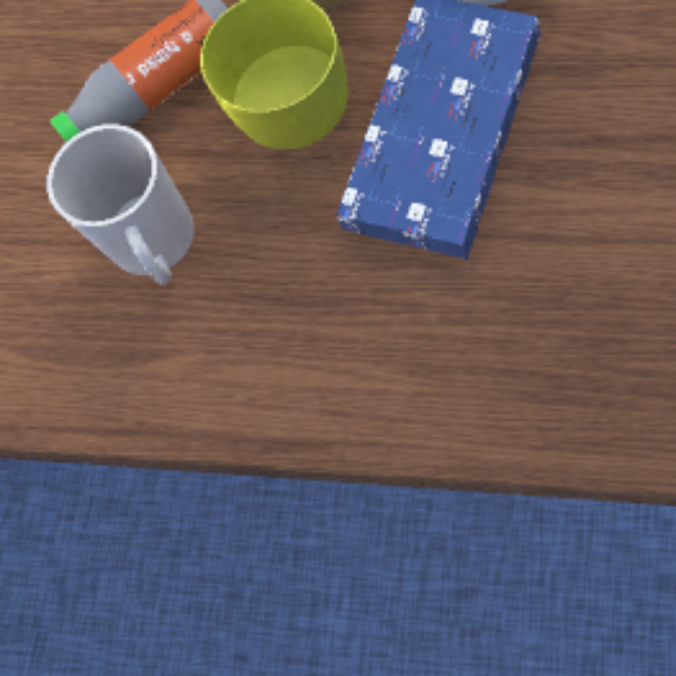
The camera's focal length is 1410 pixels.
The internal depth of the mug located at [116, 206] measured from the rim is 9.8 cm.
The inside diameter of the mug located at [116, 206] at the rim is 7.3 cm.
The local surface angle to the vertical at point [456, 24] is 90°.
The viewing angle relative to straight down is 23°.
